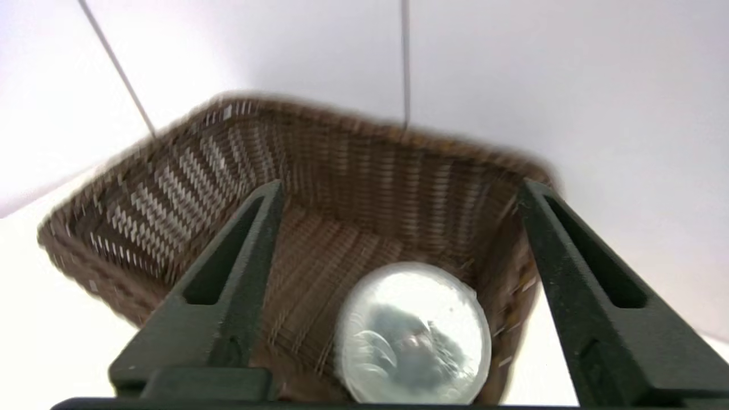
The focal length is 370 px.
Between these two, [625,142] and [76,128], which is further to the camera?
[76,128]

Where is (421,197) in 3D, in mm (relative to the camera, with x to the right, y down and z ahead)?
(41, -7, 285)

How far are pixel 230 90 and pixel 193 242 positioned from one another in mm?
154

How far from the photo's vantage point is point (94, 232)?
259 millimetres

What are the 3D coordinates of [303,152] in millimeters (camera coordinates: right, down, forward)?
(-56, -49, 327)

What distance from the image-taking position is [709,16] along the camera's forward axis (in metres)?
0.154

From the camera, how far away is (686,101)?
0.174 m

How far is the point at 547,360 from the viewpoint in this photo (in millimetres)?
247

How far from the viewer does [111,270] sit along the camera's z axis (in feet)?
0.685

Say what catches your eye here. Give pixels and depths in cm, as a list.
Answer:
- dark basket [342,134]: 29.2 cm

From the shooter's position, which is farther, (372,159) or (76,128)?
(76,128)

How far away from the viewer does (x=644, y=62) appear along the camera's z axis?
174mm

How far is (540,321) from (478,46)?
196 mm

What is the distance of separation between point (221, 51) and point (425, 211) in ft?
0.778

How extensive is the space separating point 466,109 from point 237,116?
0.209 meters

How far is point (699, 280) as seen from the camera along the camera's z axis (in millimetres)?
224

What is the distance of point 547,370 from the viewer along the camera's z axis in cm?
24.2

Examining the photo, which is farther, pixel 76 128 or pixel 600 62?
pixel 76 128
